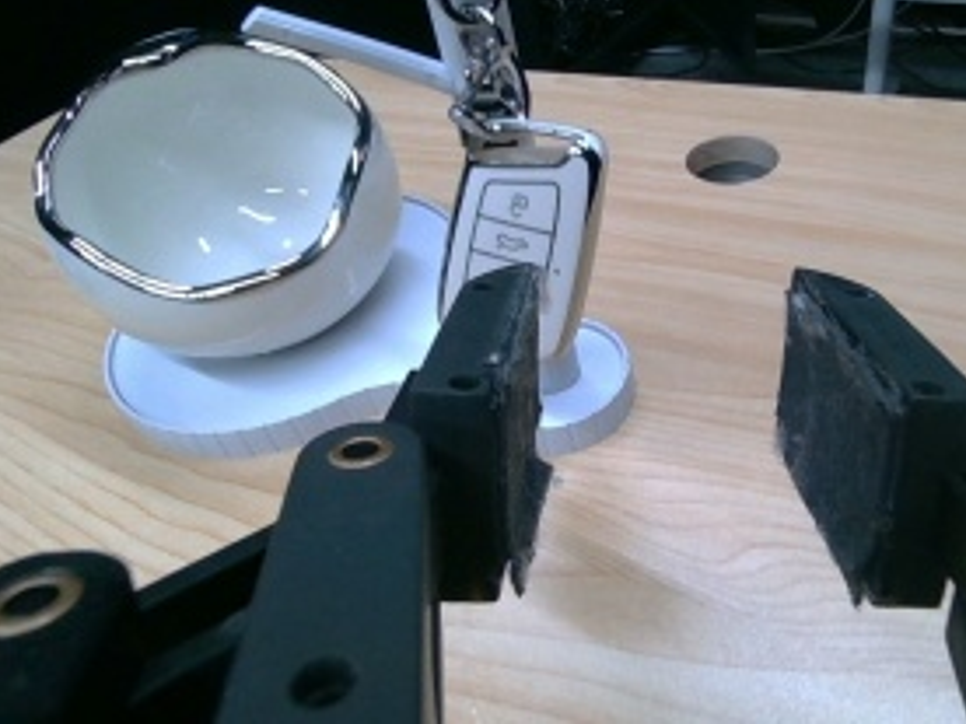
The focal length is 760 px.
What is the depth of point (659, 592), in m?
0.233
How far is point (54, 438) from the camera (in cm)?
32.2
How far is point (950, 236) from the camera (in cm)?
34.0
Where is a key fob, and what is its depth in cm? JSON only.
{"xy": [519, 246], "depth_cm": 19.8}
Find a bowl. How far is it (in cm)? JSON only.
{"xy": [215, 190], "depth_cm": 34.0}
